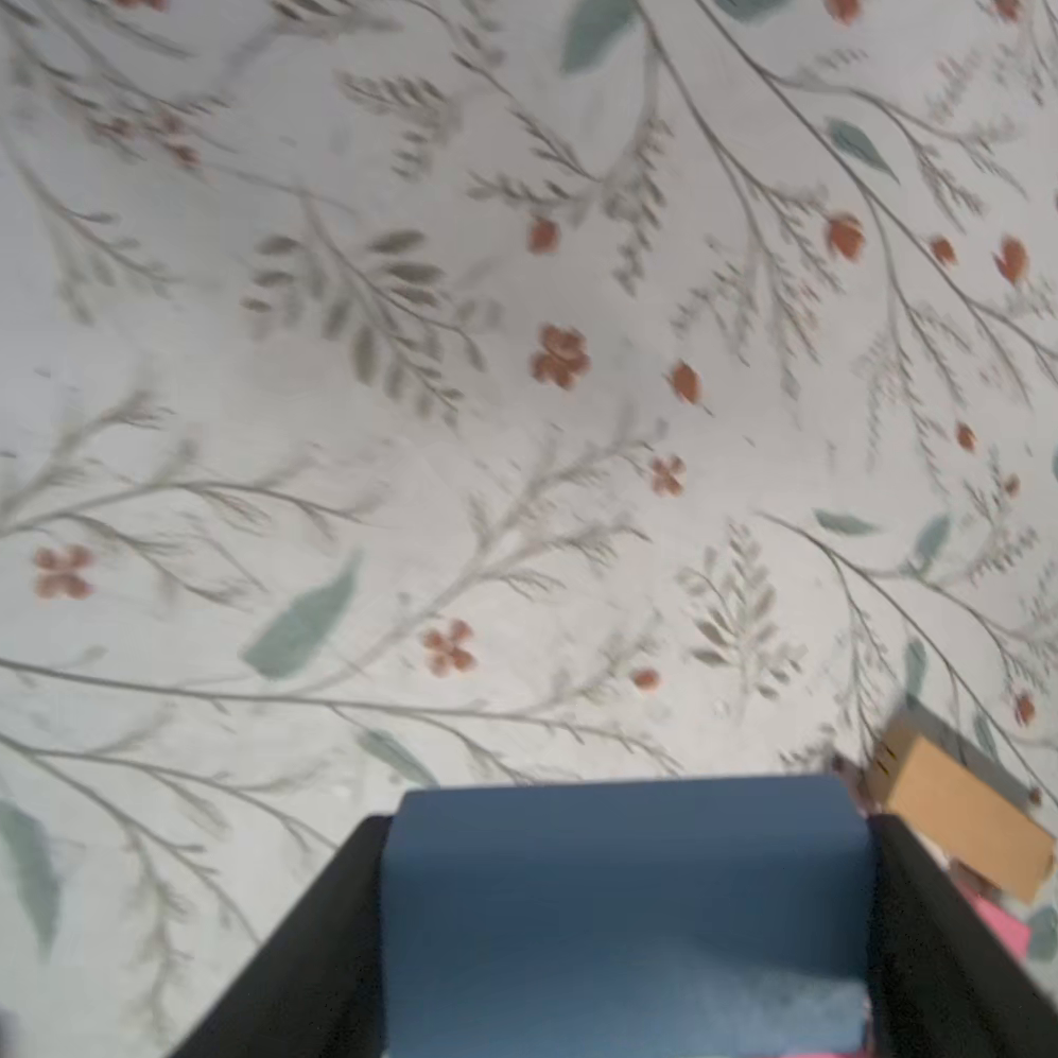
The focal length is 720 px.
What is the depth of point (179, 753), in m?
0.166
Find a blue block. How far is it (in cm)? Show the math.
Location: (602, 922)
Edges: (381, 937), (870, 908)
Apparent size = √((870 - 381)² + (937 - 908)²) = 490 px
Real size ≈ 5.4 cm
Depth = focal length · real size / apparent size = 720 · 5.4 / 490 = 7.9 cm
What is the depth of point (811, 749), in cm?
22.9
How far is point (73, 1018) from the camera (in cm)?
15.8
